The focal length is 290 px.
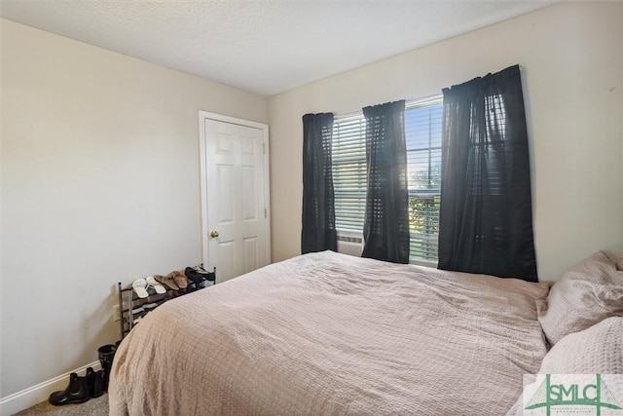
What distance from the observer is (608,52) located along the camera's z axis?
1.66 meters

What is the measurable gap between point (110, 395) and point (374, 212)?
219cm

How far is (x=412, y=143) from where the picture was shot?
246 centimetres

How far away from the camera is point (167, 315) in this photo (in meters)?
1.42

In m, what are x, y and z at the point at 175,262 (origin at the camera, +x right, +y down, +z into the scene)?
(-1.28, 0.51, 2.69)

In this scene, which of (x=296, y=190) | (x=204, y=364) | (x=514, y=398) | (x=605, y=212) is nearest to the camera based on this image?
(x=514, y=398)

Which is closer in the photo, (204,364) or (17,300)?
(204,364)

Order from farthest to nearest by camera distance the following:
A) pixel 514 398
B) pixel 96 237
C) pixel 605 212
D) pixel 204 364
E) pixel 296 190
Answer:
pixel 296 190 → pixel 96 237 → pixel 605 212 → pixel 204 364 → pixel 514 398

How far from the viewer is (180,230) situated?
2.73 meters

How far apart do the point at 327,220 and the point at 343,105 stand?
46.4 inches

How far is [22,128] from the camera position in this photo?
188 cm

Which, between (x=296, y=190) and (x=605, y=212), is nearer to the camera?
(x=605, y=212)

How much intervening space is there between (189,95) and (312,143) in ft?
4.26

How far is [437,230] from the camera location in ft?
7.76

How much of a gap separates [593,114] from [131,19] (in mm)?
2955

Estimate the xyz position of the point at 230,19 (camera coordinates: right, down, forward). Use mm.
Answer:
(-542, -1252, 1904)

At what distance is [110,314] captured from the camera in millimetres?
2301

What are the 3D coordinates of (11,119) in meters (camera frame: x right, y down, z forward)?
(-1.93, -0.57, 1.84)

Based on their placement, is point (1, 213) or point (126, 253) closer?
point (1, 213)

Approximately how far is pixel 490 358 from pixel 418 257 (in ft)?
4.78

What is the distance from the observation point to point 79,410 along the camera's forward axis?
1869 mm

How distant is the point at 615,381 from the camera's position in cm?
68

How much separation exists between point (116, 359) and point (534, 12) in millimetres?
3263
